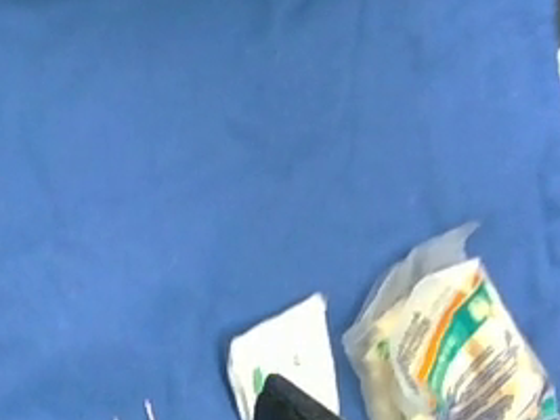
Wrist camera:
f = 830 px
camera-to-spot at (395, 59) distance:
40.4 cm.
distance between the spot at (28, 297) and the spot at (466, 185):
24.7 cm.
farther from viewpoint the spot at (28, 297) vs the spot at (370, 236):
The spot at (370, 236).
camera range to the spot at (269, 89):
35.3 cm.
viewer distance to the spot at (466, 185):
44.5 cm.
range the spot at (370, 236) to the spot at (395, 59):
8.2 cm.
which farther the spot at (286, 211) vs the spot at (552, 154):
The spot at (552, 154).
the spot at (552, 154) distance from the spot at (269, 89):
20.5 cm.
